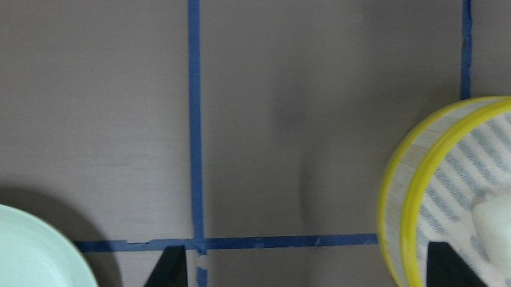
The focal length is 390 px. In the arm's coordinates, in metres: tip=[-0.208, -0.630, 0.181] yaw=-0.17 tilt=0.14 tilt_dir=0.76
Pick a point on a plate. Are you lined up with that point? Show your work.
Plate: pixel (46, 275)
Going straight down, the gripper lands at: (271, 178)
Error right in the picture ≈ -0.197 m
Error up in the picture ≈ -0.078 m
Picture right, in the arm's axes = (cos(yaw), sin(yaw)) = (cos(-0.17), sin(-0.17)) = (0.986, -0.169)
Picture up, in the arm's axes = (-sin(yaw), cos(yaw)) = (0.169, 0.986)
Move = error right × picture right + error up × picture up = -0.197 × (0.986, -0.169) + (-0.078) × (0.169, 0.986) = (-0.207, -0.044) m
New position = tip + move = (-0.208, -0.630) + (-0.207, -0.044) = (-0.415, -0.674) m
Distance to move = √((-0.207)² + (-0.044)²) = 0.212 m
Lined up (within 0.02 m)? 0.212 ≥ 0.02, so no
